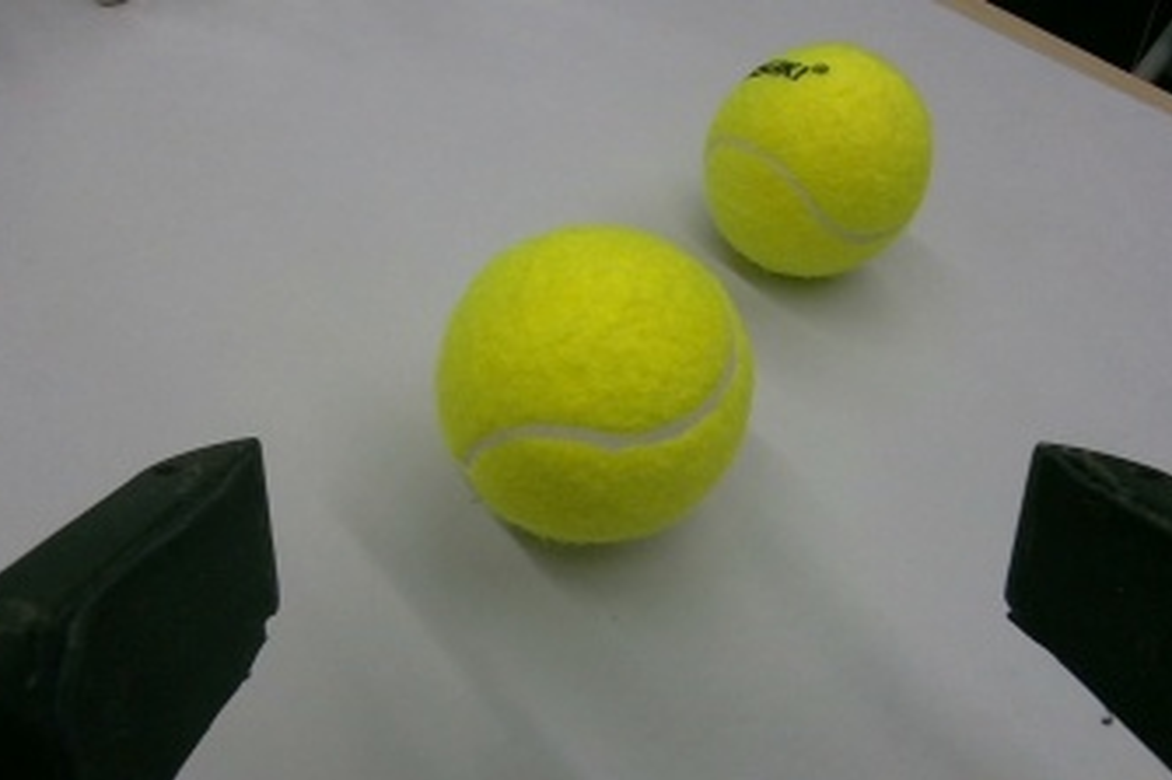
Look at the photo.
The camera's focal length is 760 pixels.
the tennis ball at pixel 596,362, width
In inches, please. Close to 2.4 inches.
